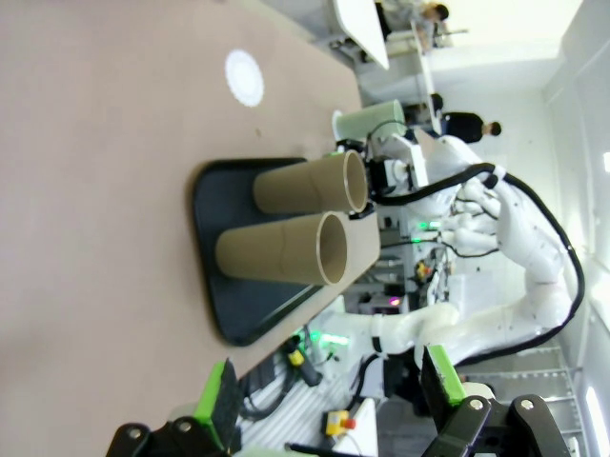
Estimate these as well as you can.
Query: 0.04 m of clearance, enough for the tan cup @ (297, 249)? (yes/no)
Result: No
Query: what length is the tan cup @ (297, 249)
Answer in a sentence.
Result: I'd put the tan cup @ (297, 249) at 0.169 m.
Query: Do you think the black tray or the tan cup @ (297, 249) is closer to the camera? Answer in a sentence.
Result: It's the tan cup.
